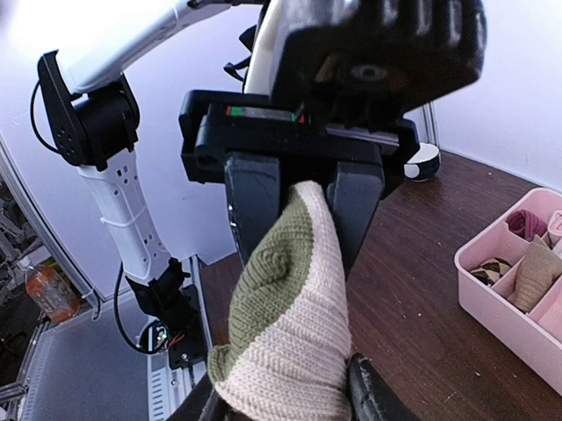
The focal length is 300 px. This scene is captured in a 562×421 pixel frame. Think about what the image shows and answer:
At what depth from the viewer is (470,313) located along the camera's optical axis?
32.7 cm

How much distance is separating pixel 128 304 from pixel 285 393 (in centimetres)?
65.9

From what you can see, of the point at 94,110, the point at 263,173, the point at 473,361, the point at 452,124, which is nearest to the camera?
the point at 263,173

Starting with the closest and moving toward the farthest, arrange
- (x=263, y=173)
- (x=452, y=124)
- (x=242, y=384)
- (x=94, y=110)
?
(x=242, y=384)
(x=263, y=173)
(x=94, y=110)
(x=452, y=124)

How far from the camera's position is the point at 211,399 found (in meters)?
0.07

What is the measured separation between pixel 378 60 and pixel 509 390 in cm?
37.1

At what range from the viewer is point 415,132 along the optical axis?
0.12 meters

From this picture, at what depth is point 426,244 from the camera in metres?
0.48

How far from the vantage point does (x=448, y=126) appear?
710 millimetres

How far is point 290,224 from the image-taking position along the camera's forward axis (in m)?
0.09

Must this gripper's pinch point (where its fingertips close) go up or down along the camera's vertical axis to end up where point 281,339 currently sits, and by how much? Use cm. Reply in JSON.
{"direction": "up", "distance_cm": 2.1}

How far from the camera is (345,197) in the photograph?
0.10m

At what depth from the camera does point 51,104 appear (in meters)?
0.23

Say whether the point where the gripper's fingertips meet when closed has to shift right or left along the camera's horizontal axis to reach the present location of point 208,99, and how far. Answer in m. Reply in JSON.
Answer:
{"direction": "left", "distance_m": 0.031}

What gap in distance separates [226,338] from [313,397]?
423 millimetres

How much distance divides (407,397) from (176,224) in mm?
578

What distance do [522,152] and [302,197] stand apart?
0.67m

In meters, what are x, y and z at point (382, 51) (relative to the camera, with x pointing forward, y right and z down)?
(0.046, 0.017, -0.028)

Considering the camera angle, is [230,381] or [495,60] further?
[495,60]

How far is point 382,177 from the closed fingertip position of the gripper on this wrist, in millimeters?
75

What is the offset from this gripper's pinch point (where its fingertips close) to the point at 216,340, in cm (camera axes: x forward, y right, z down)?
(35.4, -11.4, 16.1)

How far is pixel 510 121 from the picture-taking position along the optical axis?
506 millimetres

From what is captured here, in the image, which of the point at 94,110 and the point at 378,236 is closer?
the point at 94,110

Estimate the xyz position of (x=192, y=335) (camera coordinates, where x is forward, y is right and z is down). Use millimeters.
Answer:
(456, -156, 214)

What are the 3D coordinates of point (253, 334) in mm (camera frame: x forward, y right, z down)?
(72, -8, 32)

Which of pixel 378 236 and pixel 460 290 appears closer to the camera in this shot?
pixel 460 290

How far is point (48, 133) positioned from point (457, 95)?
0.94 meters
